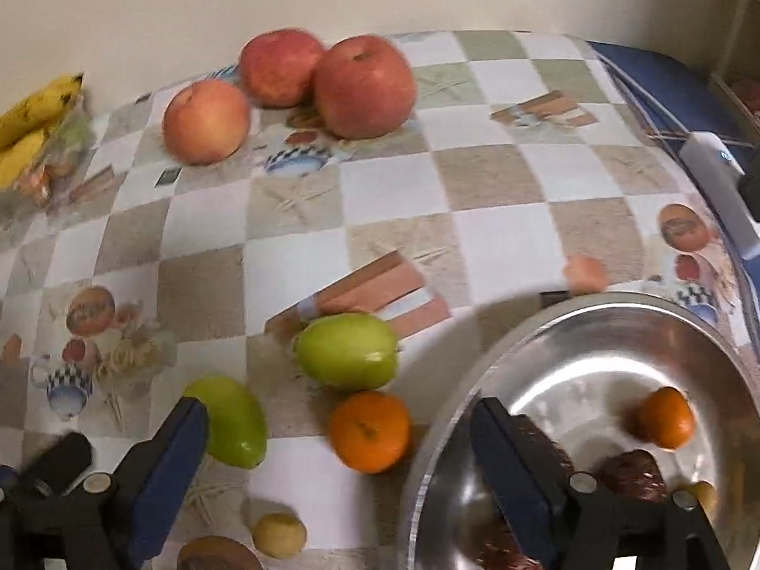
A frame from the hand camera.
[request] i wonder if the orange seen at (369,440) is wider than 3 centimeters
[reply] yes
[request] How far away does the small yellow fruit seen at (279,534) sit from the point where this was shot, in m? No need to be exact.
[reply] It's roughly 0.17 meters from the lens.
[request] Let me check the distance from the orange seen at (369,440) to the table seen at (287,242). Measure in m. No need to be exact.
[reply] The distance is about 0.14 meters.
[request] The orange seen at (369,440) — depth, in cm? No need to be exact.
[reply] It's about 17 centimeters away.
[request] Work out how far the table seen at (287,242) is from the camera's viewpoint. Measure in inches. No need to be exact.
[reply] About 10 inches from the camera.
